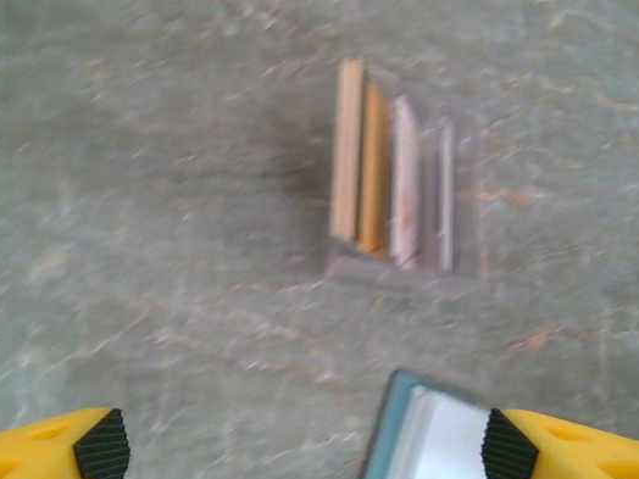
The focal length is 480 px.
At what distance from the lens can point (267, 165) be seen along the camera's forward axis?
0.281 m

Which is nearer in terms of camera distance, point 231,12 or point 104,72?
point 104,72

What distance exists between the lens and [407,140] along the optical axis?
256 mm

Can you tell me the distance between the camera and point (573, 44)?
0.402 m

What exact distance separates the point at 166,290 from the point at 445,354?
0.573 feet

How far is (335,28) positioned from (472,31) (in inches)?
4.45

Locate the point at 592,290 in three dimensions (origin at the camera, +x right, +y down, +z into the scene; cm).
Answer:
(20.1, 3.8, 36.0)

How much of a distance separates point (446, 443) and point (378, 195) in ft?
0.487

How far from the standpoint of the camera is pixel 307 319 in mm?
273

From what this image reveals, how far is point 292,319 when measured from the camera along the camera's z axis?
0.269 metres

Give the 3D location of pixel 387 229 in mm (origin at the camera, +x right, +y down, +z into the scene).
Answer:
(36, -5, 256)

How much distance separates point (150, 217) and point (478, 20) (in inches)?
11.14

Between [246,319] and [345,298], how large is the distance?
0.061 m

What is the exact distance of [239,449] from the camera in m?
0.245

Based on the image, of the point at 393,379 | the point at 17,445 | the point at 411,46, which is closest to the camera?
the point at 17,445

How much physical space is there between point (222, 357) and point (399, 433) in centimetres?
11.1

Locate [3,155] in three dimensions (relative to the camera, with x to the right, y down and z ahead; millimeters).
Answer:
(-156, -41, 229)

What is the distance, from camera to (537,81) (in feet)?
1.242

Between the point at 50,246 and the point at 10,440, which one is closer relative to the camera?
the point at 10,440

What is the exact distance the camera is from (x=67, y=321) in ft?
0.742

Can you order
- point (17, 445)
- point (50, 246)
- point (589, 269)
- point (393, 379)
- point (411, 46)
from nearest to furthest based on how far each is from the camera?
point (17, 445) < point (50, 246) < point (393, 379) < point (411, 46) < point (589, 269)

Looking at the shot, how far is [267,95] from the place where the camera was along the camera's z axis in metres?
0.290

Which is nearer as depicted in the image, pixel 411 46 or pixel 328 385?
pixel 328 385
